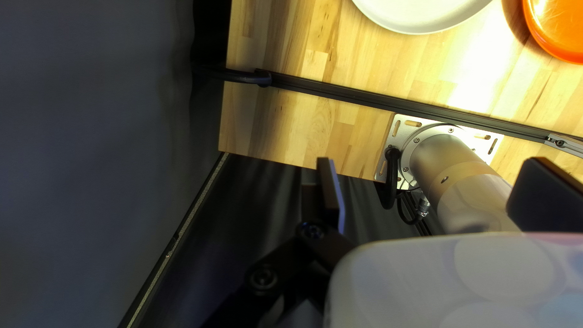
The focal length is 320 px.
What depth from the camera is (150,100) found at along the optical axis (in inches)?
20.14

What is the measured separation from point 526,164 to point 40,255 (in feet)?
1.418

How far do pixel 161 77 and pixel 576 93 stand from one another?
65.4 cm

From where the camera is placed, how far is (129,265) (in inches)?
22.29

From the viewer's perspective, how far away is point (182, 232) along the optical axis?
0.784 metres

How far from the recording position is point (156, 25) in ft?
1.575

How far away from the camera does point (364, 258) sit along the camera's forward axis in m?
0.076

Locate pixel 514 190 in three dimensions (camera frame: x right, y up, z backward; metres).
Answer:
(0.102, -0.009, -0.147)

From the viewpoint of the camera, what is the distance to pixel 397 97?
1.708 feet

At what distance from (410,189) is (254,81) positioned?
0.328 meters

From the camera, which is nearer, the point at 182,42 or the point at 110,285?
the point at 110,285

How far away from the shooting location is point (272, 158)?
0.580 m

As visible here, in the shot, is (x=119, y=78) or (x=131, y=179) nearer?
(x=119, y=78)

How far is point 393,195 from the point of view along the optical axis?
0.558 meters

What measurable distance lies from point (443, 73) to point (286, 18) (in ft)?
0.831

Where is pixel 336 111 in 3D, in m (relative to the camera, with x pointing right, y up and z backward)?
(0.076, 0.099, -0.535)

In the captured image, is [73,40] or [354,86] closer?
[73,40]

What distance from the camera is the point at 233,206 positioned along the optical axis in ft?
2.941

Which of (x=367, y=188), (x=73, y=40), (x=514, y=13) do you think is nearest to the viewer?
(x=73, y=40)

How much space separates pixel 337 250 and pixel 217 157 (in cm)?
93.4

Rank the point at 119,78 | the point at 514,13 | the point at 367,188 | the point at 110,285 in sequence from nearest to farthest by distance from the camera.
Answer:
the point at 119,78 → the point at 514,13 → the point at 110,285 → the point at 367,188

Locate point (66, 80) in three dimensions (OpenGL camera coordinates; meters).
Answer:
(-0.226, 0.092, -0.328)

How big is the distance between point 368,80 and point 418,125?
115mm
